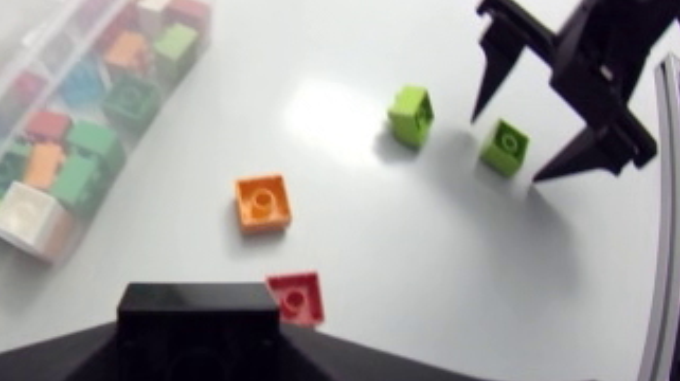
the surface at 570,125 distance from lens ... 419 millimetres
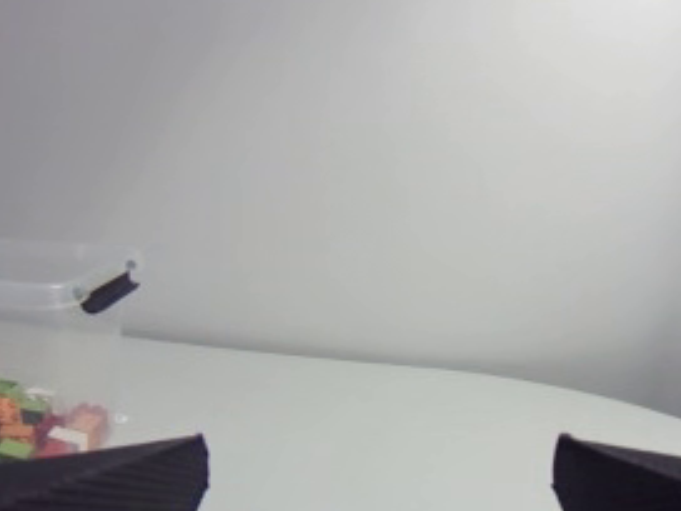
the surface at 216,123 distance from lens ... 775 millimetres
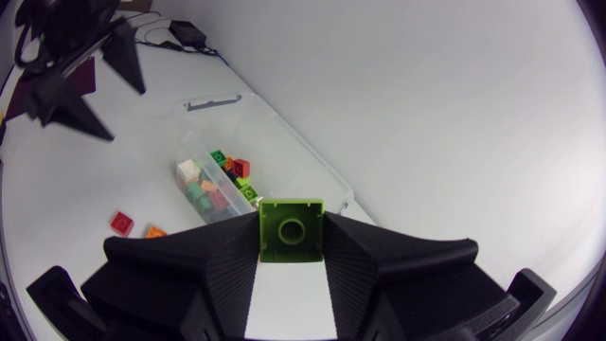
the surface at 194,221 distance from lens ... 355 millimetres
